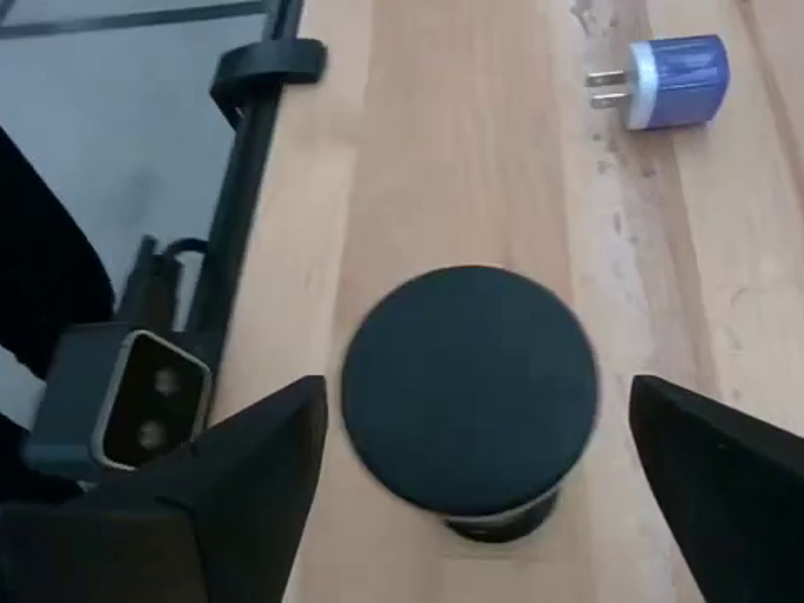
The breadth of the black top cap at (469,394) is about 4.3cm.
Measured from the camera, the black top cap at (469,394) is 9.1cm away.
